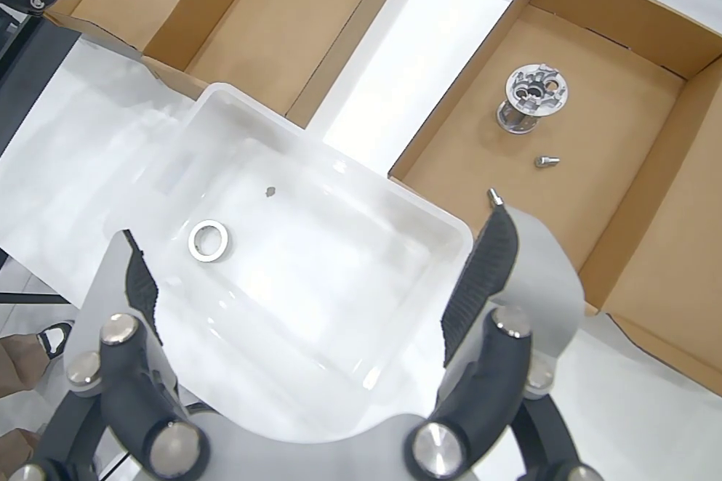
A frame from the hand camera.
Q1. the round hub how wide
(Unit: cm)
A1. roughly 5.4 cm

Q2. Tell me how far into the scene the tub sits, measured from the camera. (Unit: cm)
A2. Depth: 33.3 cm.

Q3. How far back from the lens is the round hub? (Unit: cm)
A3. 34.1 cm from the camera.

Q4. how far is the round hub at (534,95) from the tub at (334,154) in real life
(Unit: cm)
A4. That's roughly 21.0 cm.

